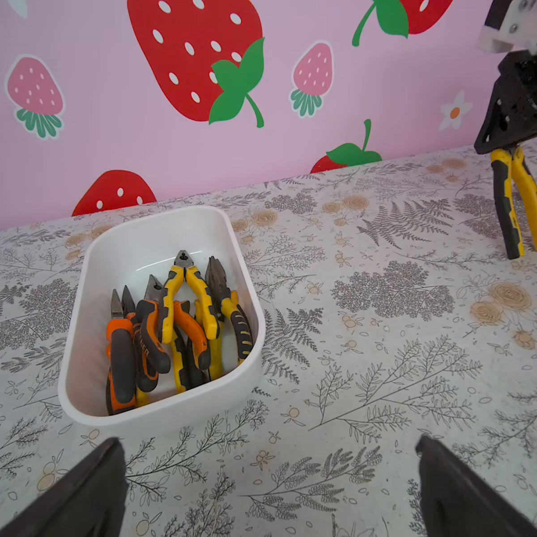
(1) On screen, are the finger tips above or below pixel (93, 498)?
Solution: above
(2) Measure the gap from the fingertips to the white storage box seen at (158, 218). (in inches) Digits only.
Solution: 13.2
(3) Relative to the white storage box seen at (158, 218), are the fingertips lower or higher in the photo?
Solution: lower
